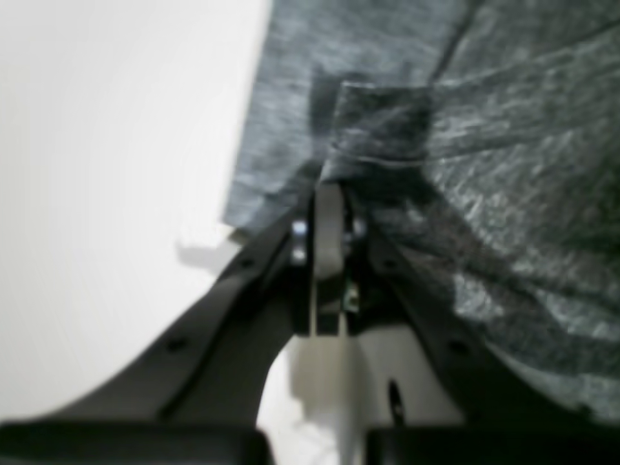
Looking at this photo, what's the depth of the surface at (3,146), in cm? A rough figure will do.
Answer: 22 cm
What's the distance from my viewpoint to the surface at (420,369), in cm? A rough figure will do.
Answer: 6 cm
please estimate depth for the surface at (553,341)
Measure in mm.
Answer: 124 mm
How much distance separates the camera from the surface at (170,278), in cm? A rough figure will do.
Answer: 19 cm
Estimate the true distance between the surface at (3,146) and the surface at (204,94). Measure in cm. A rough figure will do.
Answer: 15 cm
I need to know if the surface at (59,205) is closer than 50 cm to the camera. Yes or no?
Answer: yes
